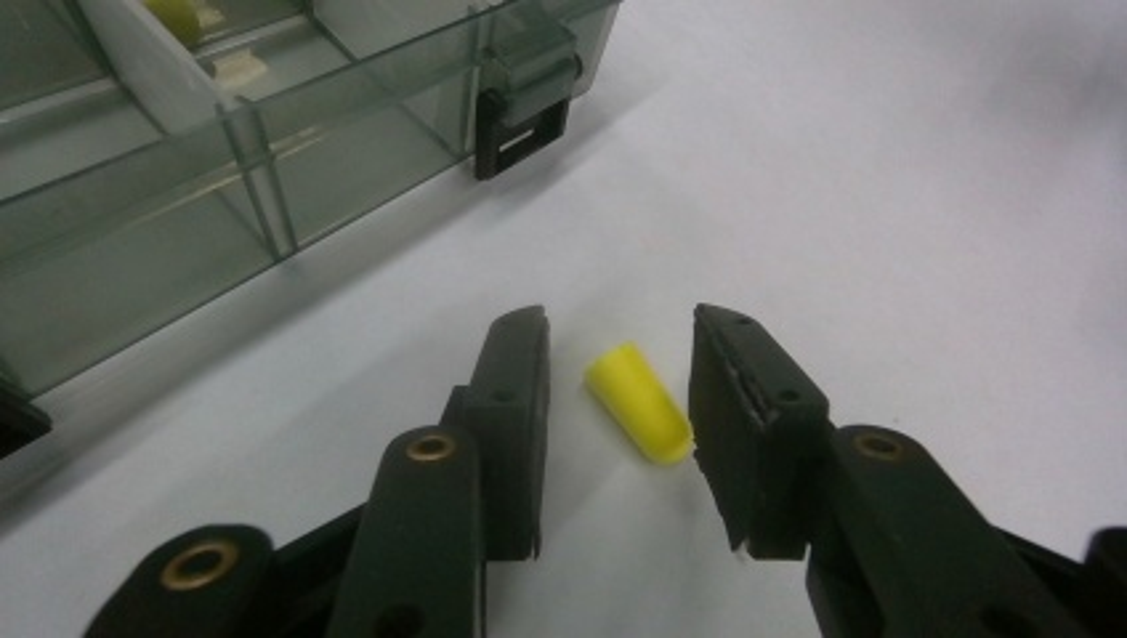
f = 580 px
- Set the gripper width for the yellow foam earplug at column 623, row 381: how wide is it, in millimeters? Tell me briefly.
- The yellow foam earplug at column 623, row 381: about 11 mm.
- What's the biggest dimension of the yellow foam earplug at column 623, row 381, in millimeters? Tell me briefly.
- About 25 mm, I think.
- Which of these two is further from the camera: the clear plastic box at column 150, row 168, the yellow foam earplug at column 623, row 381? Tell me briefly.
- It's the yellow foam earplug.
